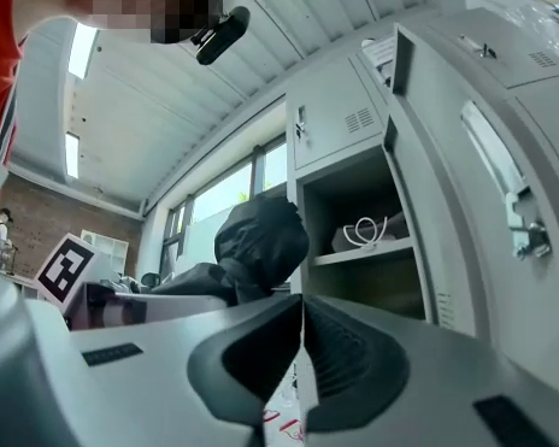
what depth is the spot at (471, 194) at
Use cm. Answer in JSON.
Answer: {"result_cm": 11.5}
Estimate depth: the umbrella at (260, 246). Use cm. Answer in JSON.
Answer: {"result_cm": 19.4}
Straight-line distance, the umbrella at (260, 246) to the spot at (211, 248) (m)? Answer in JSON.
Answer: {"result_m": 2.209}
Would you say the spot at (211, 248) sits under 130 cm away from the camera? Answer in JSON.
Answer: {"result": false}
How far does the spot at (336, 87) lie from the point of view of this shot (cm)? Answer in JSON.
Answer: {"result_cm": 47.1}
